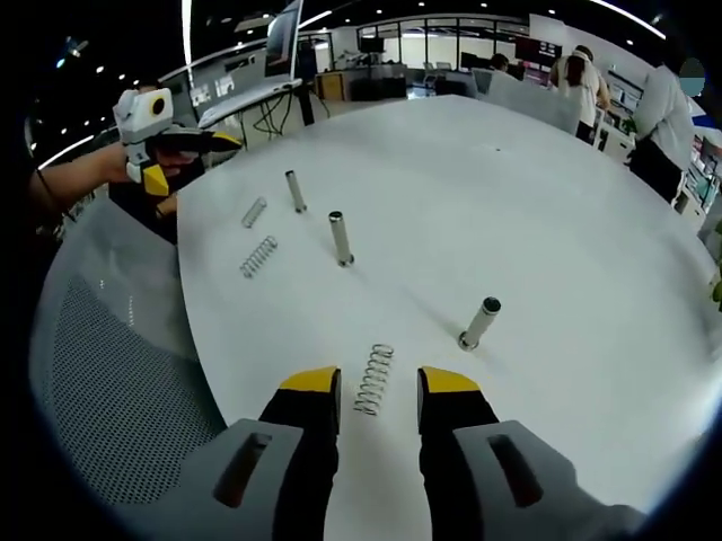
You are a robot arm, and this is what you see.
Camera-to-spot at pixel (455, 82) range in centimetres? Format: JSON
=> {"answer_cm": 324.1}
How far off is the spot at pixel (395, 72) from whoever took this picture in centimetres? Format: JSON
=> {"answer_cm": 391.5}
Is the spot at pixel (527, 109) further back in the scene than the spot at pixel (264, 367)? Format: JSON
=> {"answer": true}
